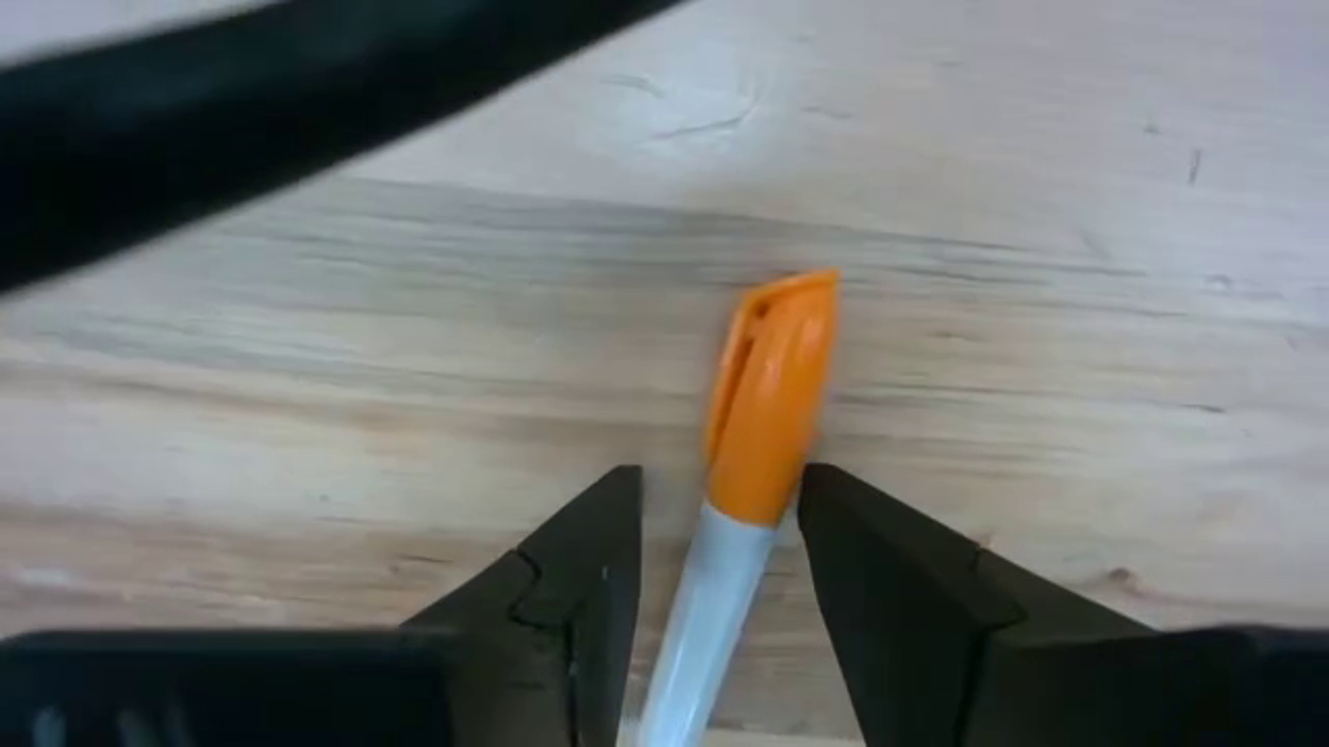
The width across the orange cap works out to 1.4 cm.
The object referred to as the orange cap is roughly 3.4 cm long.
